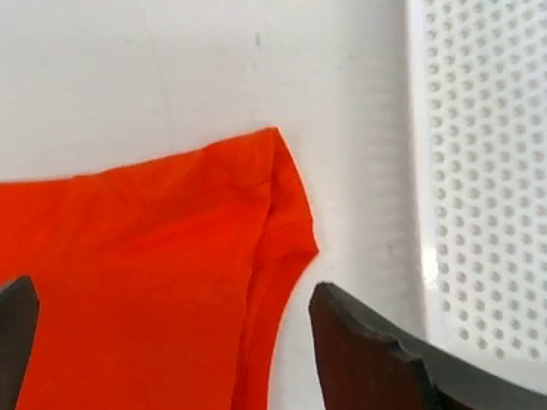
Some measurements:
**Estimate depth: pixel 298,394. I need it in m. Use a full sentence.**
In this image, the depth of pixel 298,394 is roughly 0.360m.

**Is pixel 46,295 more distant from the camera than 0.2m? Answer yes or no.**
Yes.

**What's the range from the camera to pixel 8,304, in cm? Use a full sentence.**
Pixel 8,304 is at a depth of 12.0cm.

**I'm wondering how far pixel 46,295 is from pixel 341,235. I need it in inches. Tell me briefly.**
Straight-line distance, pixel 341,235 to pixel 46,295: 7.5in.

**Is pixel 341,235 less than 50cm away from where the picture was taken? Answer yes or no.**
Yes.

